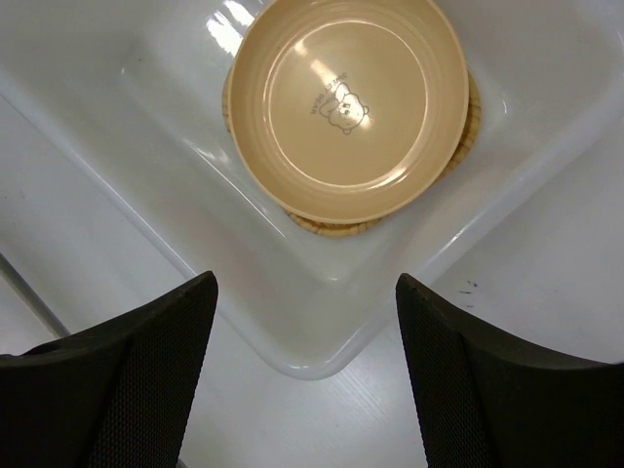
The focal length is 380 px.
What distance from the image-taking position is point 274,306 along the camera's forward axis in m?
0.32

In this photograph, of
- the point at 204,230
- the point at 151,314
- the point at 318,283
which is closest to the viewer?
the point at 151,314

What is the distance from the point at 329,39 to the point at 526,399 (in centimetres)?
33.2

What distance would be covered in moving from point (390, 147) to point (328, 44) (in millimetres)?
104

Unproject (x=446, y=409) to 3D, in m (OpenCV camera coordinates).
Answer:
(0.029, 0.042, 0.089)

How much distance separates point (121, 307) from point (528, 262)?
44.9 centimetres

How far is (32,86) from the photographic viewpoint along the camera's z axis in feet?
0.98

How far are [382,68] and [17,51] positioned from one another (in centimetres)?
30.3

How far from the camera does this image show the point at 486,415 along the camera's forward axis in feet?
0.22

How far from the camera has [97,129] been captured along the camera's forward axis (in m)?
0.32

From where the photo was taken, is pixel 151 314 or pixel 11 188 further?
pixel 11 188

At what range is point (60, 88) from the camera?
0.32m

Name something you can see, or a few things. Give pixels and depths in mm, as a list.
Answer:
- bin (292, 366): 276 mm
- woven plate (327, 226): 356 mm
- round plate (346, 102): 333 mm

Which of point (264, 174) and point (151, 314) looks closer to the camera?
point (151, 314)

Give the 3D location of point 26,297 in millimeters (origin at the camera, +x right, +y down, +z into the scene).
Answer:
(-371, 84, 477)

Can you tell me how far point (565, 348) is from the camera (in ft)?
1.19

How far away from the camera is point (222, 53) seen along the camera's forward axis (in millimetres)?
378

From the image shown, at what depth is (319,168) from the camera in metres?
0.35
